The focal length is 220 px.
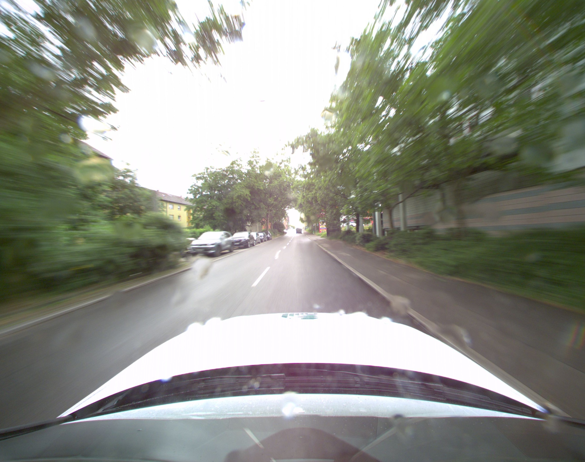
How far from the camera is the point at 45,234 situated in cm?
397

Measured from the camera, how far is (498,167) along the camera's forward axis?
7.06 m

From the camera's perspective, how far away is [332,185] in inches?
706

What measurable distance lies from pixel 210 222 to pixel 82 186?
3093 centimetres

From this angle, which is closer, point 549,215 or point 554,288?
point 554,288

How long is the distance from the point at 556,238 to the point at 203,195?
42866 mm

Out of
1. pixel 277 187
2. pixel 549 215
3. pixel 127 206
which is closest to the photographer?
pixel 549 215

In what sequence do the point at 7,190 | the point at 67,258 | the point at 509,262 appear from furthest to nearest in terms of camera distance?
the point at 67,258
the point at 509,262
the point at 7,190

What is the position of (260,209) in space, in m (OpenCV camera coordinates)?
(-6.47, -3.54, 38.84)

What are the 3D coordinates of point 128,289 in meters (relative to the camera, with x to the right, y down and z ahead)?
(-4.53, 1.60, 5.89)

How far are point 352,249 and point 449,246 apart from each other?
763 centimetres

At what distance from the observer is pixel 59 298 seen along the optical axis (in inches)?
185

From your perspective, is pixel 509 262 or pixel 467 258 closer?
pixel 509 262

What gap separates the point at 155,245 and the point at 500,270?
31.0 ft

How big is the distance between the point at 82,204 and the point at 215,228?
32.4m

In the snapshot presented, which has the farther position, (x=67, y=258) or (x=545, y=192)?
(x=545, y=192)

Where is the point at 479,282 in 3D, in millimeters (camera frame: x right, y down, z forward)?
(4257, 1211, 5096)

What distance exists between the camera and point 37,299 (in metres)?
4.46

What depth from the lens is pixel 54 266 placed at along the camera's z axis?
14.6 ft

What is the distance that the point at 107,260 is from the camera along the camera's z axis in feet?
19.4

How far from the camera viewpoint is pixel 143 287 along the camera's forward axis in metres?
6.19

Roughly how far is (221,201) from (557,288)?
123ft

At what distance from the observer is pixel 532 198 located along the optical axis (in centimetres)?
997
